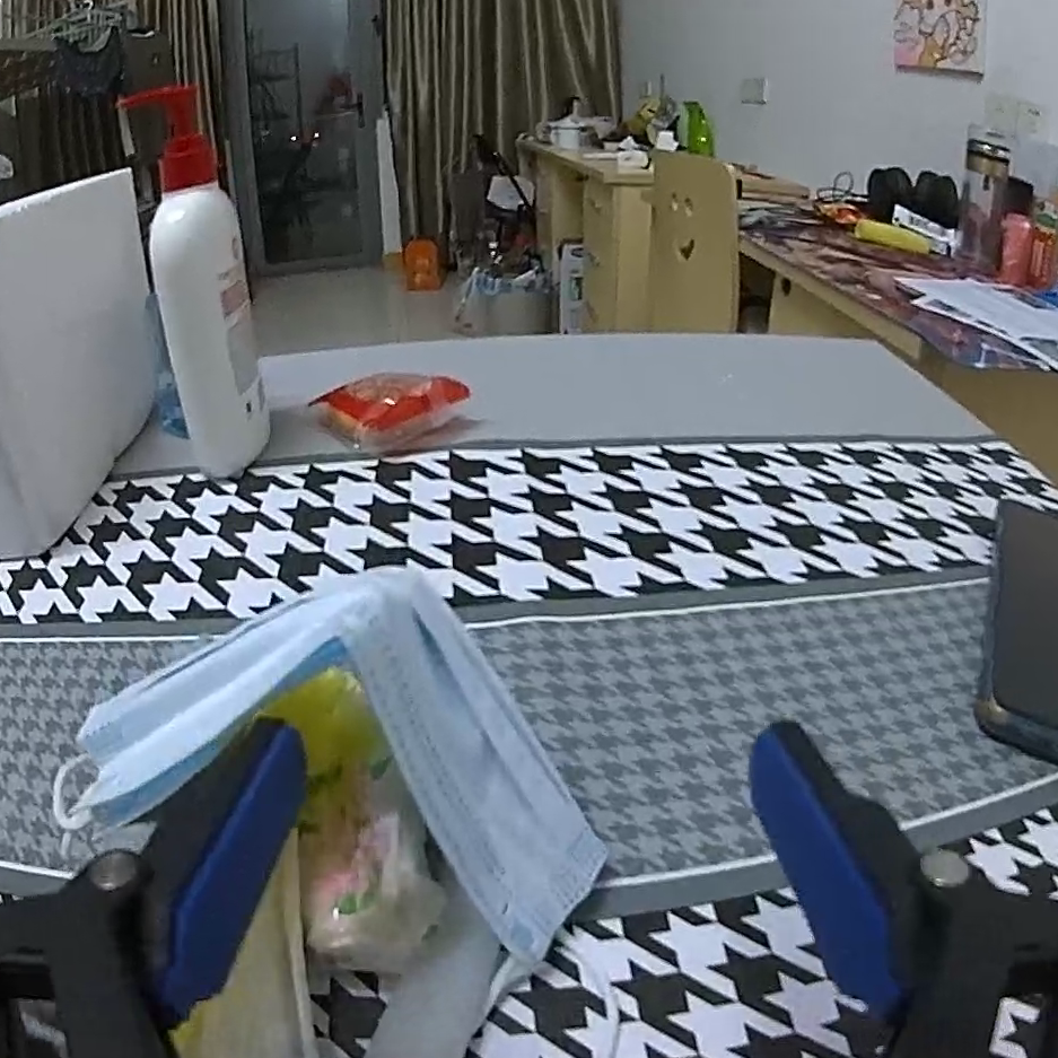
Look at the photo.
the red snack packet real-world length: 7.3 centimetres
